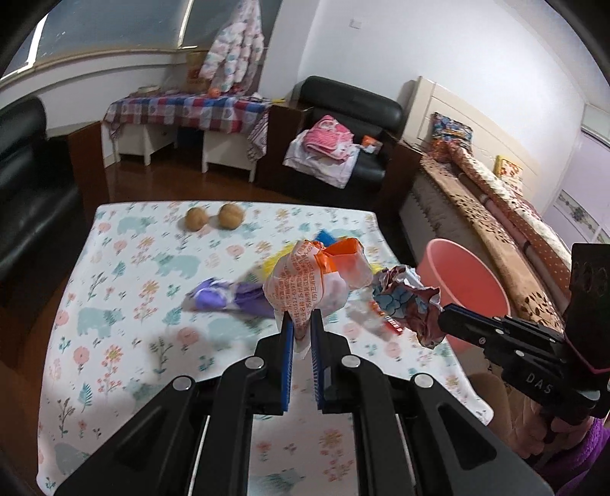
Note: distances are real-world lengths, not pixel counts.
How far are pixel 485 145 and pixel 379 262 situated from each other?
2111 millimetres

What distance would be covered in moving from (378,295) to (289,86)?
1.930m

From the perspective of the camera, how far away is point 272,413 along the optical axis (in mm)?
65

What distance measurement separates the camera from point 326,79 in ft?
4.692

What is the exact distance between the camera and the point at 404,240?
53.74 inches

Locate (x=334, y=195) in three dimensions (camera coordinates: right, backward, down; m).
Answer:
(0.193, -1.383, -0.382)

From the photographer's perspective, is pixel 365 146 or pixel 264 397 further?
pixel 365 146

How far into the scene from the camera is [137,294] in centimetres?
22.3

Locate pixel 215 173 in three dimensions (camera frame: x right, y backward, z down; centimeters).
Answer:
(-61.0, -149.4, -59.7)

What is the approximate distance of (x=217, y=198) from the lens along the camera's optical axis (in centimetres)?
128.3

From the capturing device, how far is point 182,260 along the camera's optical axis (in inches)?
10.93

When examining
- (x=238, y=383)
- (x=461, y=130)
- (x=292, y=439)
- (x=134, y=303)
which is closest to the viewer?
(x=238, y=383)

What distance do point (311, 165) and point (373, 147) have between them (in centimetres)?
51.2

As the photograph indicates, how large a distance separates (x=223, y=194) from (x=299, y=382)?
1.317m

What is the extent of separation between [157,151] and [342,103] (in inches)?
62.40

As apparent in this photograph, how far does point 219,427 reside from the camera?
0.046 meters

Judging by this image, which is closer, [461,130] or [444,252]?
[444,252]

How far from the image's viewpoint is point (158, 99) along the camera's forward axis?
1.061 m

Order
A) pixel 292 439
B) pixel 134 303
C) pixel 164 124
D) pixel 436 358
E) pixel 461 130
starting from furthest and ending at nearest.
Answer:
pixel 461 130
pixel 164 124
pixel 436 358
pixel 134 303
pixel 292 439

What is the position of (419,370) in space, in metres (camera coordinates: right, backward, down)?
(0.144, -0.240, 0.137)

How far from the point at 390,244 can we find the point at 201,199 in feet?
3.761

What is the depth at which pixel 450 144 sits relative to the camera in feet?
4.224

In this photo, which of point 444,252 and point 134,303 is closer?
point 134,303
